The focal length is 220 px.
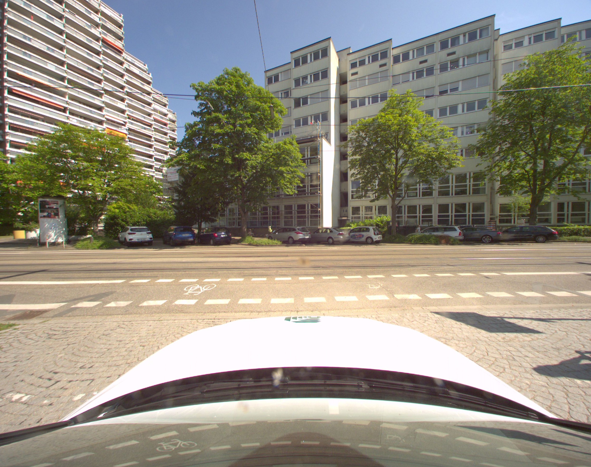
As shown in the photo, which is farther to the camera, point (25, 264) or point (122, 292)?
point (25, 264)

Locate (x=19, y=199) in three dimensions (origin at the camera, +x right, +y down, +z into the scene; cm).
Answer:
(-3973, -455, 3141)

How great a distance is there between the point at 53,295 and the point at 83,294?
2.14 feet

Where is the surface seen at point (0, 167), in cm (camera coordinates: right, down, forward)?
(-3880, -829, 2868)

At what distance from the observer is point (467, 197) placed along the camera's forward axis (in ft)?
89.9

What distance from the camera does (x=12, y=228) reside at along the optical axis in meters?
31.3

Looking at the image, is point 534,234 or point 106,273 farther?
point 534,234

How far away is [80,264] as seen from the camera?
30.9ft

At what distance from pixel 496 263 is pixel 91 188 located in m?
25.6

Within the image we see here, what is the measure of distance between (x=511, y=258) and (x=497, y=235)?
10858mm

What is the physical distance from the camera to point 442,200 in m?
28.5

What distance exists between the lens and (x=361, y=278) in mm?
6515

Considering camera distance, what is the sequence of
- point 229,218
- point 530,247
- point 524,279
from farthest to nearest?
point 229,218 > point 530,247 > point 524,279

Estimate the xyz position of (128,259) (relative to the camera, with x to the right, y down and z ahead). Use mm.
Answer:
(-8164, 1296, 10533)

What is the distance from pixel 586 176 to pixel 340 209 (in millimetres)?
25402

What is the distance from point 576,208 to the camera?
98.7 feet

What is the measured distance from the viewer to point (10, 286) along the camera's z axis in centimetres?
620

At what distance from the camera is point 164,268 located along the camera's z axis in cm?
816

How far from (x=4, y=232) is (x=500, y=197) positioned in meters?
67.7

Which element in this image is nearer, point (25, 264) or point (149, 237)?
point (25, 264)

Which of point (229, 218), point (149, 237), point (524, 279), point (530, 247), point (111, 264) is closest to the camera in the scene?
point (524, 279)

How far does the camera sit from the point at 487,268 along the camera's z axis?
24.5ft

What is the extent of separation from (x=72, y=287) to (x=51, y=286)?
79 centimetres
